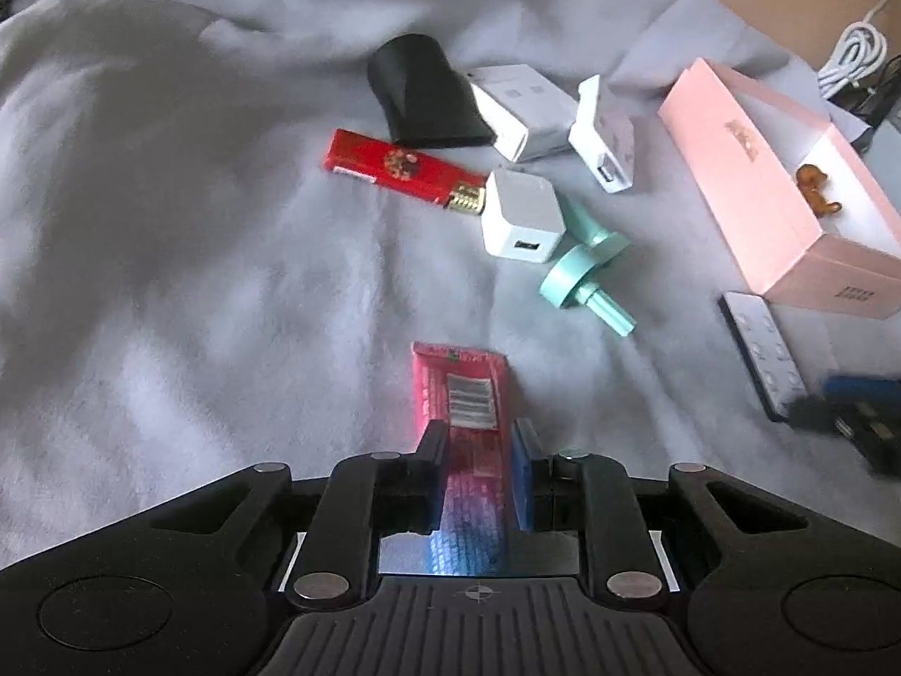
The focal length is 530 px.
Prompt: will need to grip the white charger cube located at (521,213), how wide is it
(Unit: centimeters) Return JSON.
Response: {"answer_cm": 4.0}

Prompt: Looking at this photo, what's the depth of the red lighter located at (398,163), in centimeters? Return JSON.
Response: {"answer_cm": 24.9}

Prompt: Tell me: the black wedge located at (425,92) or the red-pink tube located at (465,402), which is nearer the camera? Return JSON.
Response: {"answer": "red-pink tube"}

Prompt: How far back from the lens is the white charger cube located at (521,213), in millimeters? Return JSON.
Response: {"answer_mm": 248}

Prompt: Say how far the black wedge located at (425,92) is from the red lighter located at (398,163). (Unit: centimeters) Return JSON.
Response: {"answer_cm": 5.0}

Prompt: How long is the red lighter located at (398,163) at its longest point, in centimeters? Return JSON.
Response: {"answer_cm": 8.1}

